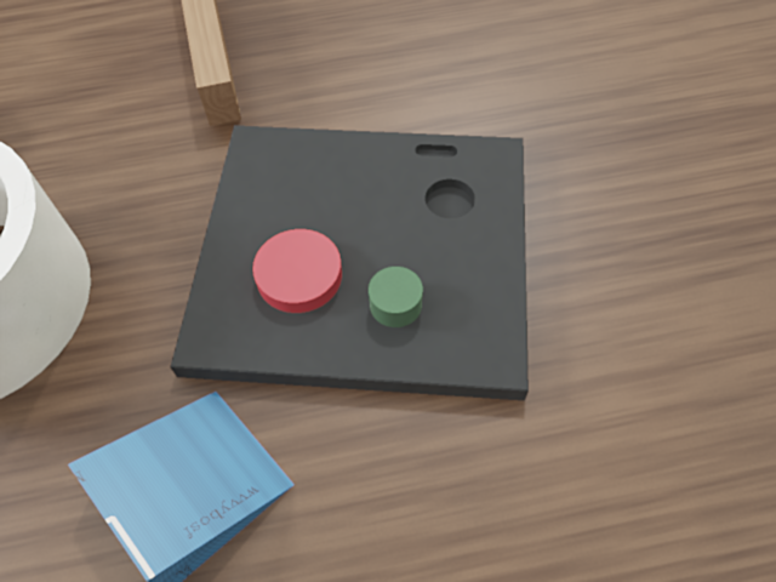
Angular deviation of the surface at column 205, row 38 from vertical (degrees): 90 deg
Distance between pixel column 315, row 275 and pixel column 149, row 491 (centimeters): 9.2 centimetres
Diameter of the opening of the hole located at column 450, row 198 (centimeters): 2.0 centimetres
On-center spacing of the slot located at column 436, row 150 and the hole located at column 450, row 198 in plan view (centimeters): 2.6 centimetres
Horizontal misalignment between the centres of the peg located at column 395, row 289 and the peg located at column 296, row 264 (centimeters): 3.9 centimetres
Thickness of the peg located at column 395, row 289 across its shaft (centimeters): 1.9 centimetres
